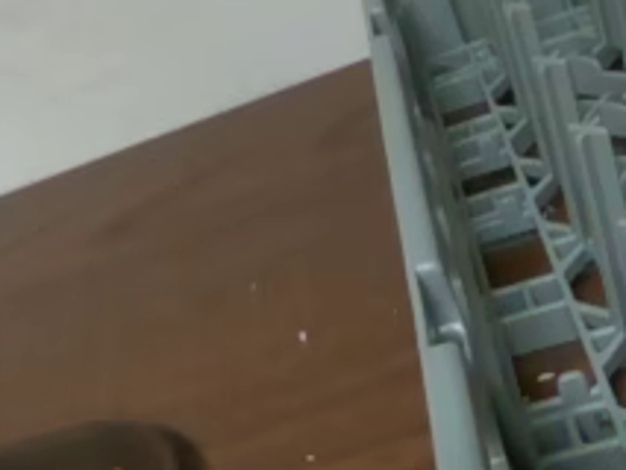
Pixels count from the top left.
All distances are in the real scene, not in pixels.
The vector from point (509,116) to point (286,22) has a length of 0.19 m.
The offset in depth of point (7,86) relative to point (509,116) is 0.14 m.
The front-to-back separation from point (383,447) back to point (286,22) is 0.25 m.
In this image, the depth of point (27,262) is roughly 0.55 m.
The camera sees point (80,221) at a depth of 0.57 m.
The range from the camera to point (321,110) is 0.57 m.
